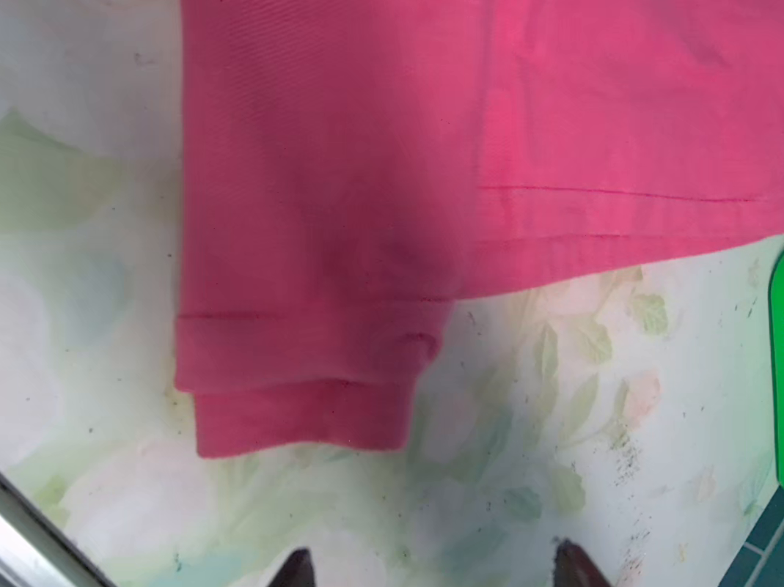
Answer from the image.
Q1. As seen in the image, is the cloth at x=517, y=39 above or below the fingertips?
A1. above

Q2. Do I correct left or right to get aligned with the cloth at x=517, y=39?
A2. right

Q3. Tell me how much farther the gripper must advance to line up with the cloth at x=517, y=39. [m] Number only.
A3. 0.183

